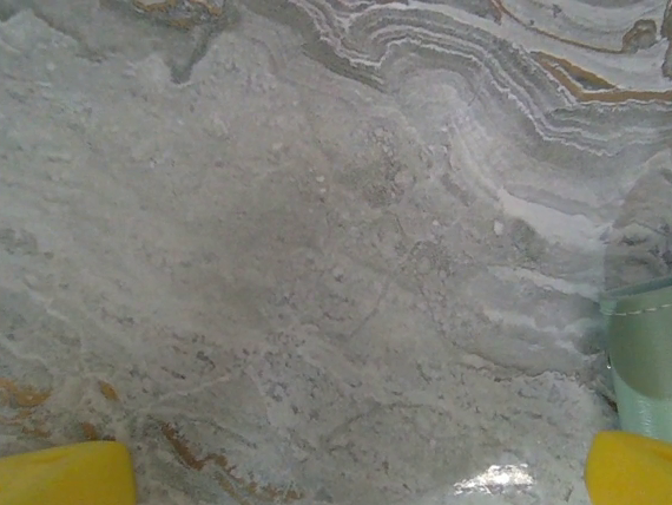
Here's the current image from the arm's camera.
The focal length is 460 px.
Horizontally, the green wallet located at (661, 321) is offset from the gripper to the right.
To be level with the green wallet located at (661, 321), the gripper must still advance 1.8 cm.
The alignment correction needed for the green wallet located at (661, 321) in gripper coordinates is 6.6 cm to the right and 2.2 cm up.
